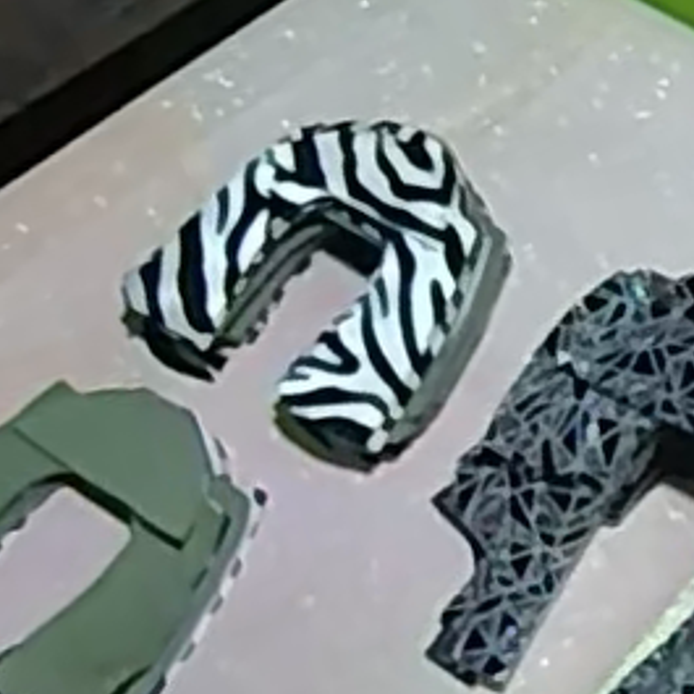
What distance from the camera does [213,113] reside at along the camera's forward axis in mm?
884

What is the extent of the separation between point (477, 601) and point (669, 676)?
0.091 meters

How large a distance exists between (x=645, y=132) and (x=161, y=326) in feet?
0.943

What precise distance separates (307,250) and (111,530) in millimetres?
177

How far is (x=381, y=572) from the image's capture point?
0.692m

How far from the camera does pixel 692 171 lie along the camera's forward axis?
0.815 m

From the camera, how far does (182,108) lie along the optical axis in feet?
2.914

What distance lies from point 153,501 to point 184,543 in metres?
0.027

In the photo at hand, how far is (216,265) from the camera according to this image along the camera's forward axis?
760mm

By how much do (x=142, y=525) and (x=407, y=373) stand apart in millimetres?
134

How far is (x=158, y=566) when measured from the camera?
2.238 ft

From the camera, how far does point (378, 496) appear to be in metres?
0.719

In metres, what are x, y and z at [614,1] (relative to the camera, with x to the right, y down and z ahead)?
(0.163, -0.212, 0.927)

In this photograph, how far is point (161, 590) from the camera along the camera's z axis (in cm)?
67.4

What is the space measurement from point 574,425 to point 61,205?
1.032 feet

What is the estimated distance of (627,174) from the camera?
0.823 meters

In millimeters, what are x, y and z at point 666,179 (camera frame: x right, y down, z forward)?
(172, -90, 818)

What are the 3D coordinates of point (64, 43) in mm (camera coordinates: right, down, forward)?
(-165, -178, 919)
